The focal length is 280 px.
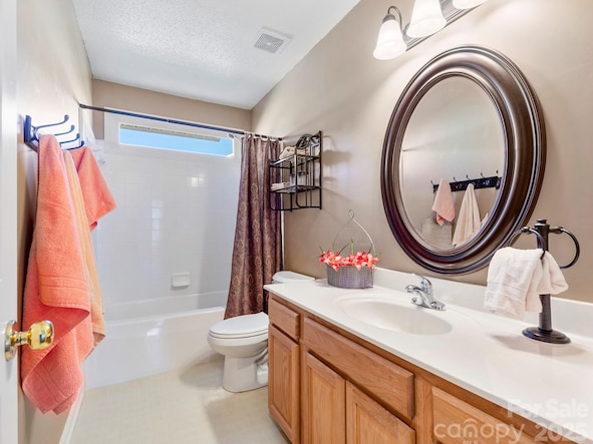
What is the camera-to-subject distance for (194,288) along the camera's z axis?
10.3 feet

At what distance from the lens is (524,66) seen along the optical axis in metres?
1.03

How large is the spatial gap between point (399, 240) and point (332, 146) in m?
0.91

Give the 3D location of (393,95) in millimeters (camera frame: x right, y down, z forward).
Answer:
(548, -717, 1563)

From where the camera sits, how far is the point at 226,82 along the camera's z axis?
2805 mm

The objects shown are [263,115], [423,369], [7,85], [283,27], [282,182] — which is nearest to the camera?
[7,85]

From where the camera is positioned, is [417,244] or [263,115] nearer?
[417,244]

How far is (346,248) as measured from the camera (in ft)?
6.14

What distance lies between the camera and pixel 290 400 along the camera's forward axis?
1.39 m

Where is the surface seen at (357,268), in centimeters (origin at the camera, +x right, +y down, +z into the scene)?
(33, 25, 153)

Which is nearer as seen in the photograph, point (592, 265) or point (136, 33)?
point (592, 265)

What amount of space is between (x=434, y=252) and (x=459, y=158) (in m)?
0.44

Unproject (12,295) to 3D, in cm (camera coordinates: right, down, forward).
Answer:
(-63, 16, 60)

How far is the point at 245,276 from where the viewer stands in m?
2.45

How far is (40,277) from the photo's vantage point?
2.87 feet

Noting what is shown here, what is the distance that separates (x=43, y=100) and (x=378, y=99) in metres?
1.68

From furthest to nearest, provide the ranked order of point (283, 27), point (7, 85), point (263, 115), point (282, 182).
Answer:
point (263, 115) → point (282, 182) → point (283, 27) → point (7, 85)

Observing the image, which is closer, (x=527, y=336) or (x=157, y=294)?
(x=527, y=336)

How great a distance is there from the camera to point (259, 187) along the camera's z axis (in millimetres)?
2588

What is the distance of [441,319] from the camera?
1.10 meters

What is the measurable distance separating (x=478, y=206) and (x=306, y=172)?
4.52 ft

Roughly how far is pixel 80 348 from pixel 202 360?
1.47m

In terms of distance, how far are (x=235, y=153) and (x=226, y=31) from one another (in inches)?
59.0
